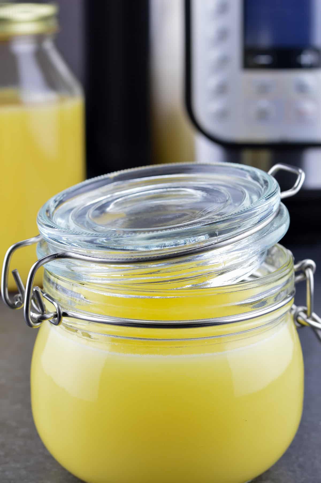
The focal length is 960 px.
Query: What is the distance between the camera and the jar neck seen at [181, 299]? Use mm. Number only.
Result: 322
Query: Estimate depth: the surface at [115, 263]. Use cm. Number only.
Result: 31.2
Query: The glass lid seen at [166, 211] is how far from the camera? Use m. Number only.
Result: 0.356
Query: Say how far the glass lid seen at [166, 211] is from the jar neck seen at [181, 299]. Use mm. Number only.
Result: 46
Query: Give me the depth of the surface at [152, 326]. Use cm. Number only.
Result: 31.8
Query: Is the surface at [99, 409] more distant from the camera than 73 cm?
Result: No.
